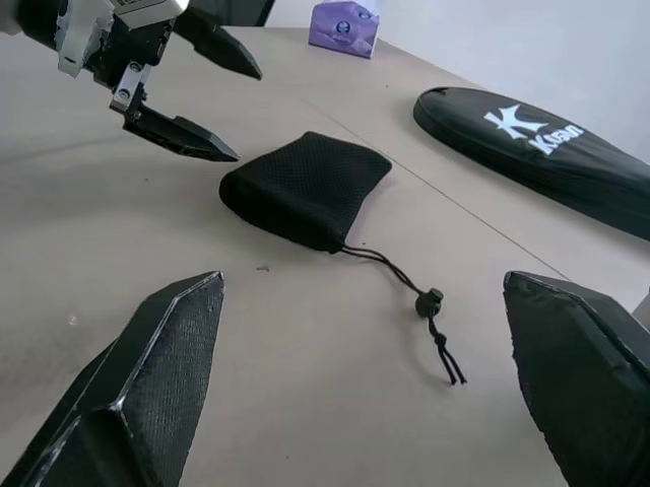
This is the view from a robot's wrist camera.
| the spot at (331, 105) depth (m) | 0.498 |
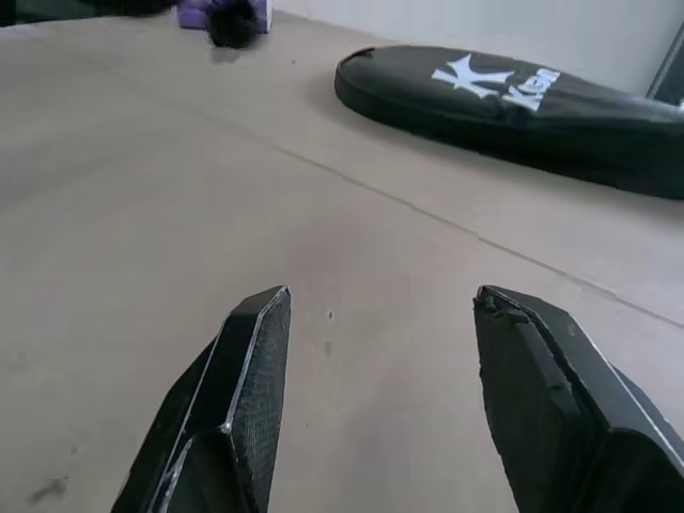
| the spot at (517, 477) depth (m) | 0.073 |
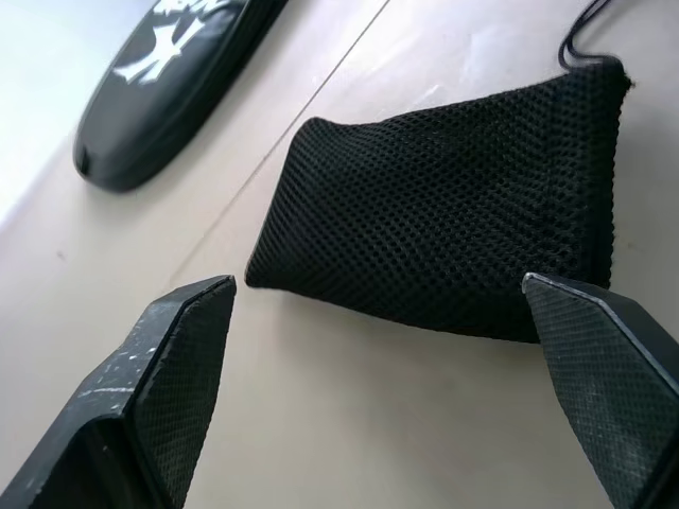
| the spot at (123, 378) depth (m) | 0.060 |
